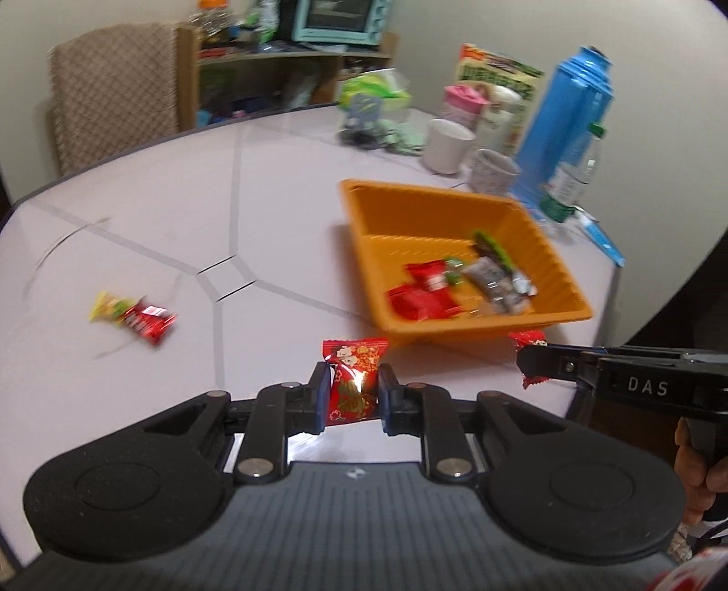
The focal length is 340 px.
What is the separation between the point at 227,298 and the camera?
1.077ft

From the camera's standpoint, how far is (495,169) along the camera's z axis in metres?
0.526

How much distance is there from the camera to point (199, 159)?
0.489 m

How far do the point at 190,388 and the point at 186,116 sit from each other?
1020 mm

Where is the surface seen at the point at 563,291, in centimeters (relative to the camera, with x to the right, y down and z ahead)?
(25.9, 0.5, 36.9)

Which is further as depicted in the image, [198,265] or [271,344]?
[198,265]

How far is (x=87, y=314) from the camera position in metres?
0.272

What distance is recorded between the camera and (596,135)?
407 millimetres

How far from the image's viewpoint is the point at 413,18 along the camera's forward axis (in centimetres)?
110.1

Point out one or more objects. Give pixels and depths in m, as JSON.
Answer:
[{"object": "quilted chair", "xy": [113, 105], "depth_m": 0.764}, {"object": "pink container", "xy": [463, 102], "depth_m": 0.589}, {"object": "red candy", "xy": [148, 320], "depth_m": 0.274}, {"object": "orange tray", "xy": [364, 237], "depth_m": 0.328}, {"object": "teal oven", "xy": [341, 20], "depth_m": 1.072}, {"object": "yellow candy", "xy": [108, 306], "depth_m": 0.273}]

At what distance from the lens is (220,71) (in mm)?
1154

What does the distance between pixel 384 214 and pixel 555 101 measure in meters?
0.425

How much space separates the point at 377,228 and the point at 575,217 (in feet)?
1.748

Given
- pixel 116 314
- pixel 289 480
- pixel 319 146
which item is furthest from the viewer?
pixel 319 146

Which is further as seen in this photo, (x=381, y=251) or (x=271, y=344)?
(x=381, y=251)

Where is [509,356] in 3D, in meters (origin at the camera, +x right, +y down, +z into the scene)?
(0.175, 0.079, 0.354)

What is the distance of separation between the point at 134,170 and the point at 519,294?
1.956 feet

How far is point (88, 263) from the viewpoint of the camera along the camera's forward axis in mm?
312
